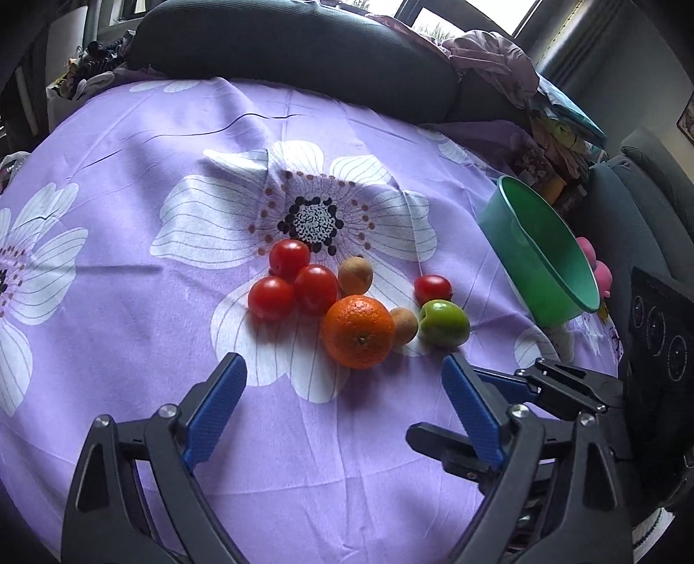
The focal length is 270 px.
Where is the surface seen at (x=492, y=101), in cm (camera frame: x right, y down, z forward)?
(36.9, -46.5, 48.3)

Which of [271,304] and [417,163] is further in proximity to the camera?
[417,163]

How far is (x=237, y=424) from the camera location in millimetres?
104

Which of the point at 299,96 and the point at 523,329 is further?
the point at 299,96

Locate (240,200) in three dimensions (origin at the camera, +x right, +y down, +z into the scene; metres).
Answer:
(-0.080, -0.062, 0.179)

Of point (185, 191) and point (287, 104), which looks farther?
point (287, 104)

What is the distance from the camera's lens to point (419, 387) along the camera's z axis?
16.5 centimetres

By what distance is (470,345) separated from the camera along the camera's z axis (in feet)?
0.647

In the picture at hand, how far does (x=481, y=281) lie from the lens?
221mm

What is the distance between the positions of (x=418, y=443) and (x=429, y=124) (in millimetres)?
627

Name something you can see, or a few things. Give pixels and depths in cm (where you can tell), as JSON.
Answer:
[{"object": "green bowl", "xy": [547, 251]}, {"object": "green fruit", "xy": [444, 322], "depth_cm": 17.5}, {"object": "flowered cloth", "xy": [129, 303], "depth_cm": 10.4}]

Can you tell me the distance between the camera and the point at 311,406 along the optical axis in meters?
0.132

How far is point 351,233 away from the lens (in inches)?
8.30

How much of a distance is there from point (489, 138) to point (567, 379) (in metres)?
0.613

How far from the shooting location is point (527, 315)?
0.205m

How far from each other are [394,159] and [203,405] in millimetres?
357

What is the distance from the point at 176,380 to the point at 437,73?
683mm

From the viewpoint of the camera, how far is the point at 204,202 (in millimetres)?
158
